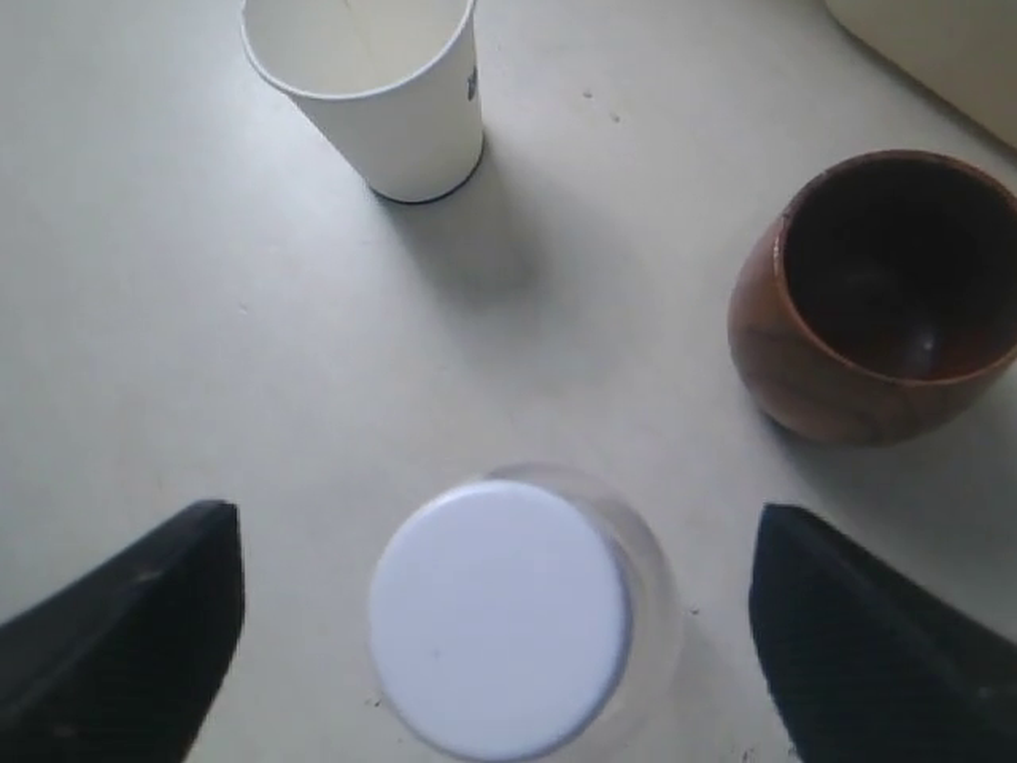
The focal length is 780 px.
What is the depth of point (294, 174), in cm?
32.6
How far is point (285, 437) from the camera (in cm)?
29.2
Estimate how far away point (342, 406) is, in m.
0.29
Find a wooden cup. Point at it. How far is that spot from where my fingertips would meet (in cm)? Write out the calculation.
Where the fingertips would meet: at (502, 556), depth ~ 12.0 cm
Wooden cup: at (874, 310), depth ~ 26.0 cm
Forward = object depth - fingertip depth = 26.0 - 12.0 = 14.0 cm
Right of the fingertips ~ 12.2 cm
Down from the fingertips ~ -4.4 cm
Straight-line distance = sqrt(forward**2 + right**2 + down**2) = sqrt(14.0**2 + 12.2**2 + (-4.4)**2) = 19.1 cm
